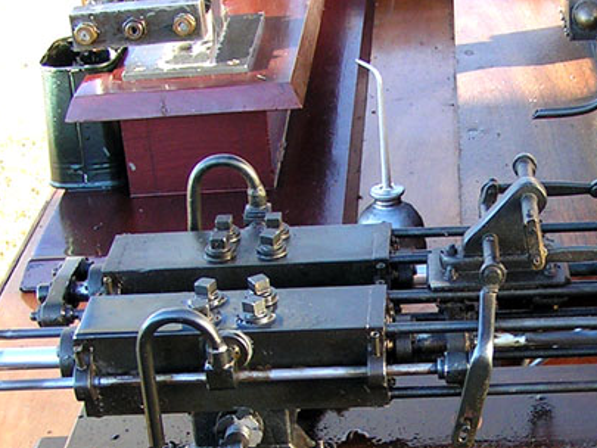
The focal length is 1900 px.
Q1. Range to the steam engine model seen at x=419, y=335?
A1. The steam engine model seen at x=419, y=335 sits about 95 centimetres away.

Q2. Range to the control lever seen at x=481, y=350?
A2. The control lever seen at x=481, y=350 sits about 91 centimetres away.

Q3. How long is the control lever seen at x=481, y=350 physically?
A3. It comes to about 10 centimetres.

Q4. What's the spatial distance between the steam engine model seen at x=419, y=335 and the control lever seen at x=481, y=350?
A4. Around 5 centimetres, point to point.

